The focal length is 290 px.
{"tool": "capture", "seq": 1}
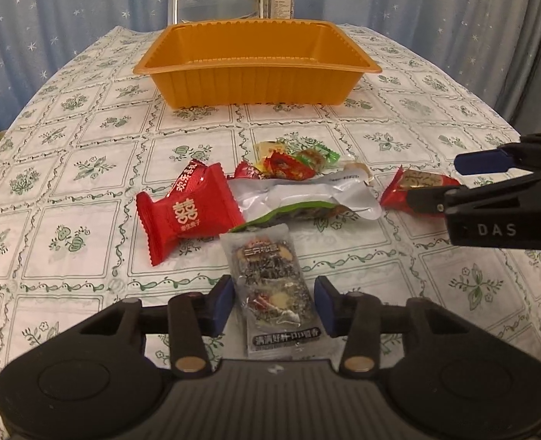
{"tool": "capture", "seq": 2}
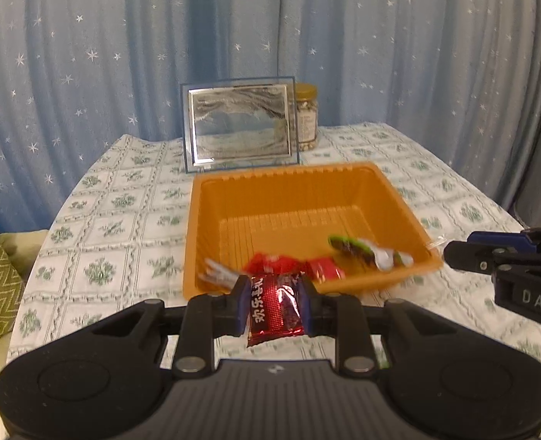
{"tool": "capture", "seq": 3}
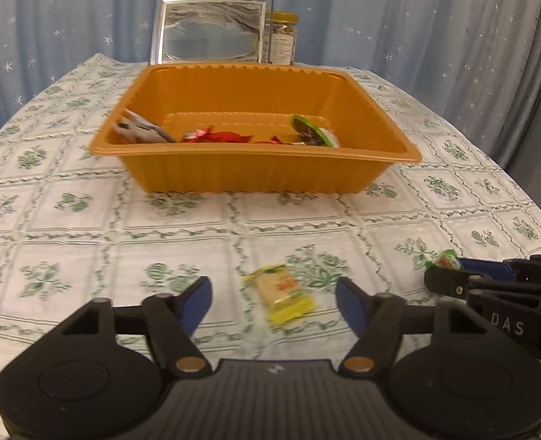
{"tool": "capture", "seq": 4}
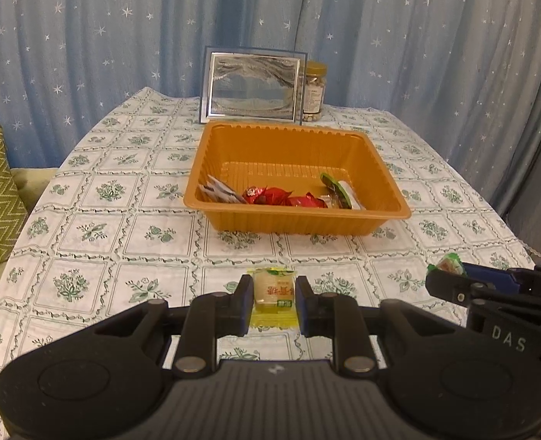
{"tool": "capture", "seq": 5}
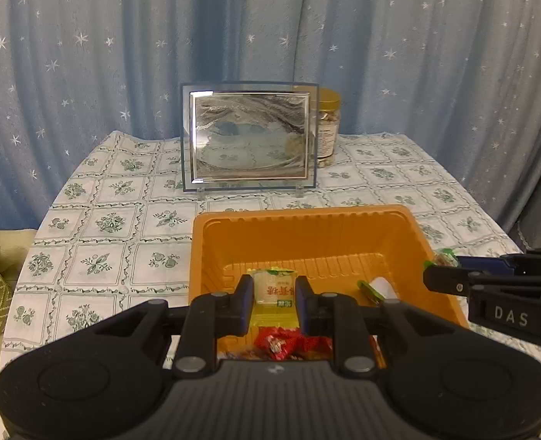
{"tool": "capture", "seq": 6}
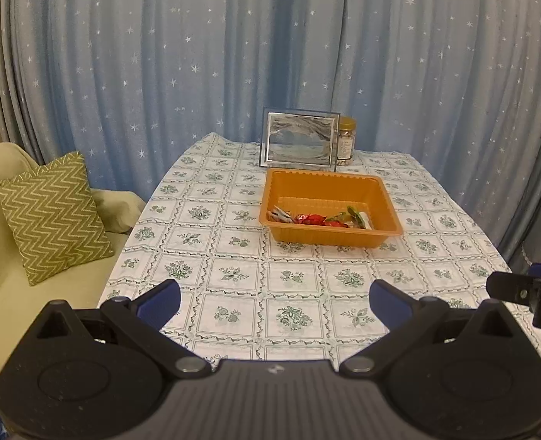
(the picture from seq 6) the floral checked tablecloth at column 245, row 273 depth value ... 19.3 inches
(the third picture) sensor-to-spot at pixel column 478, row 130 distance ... 39.3 inches
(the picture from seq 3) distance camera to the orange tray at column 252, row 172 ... 8.9 inches
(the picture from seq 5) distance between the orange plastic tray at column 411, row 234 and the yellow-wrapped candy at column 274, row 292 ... 9.7 inches
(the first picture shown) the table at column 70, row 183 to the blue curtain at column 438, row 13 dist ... 43.5 inches
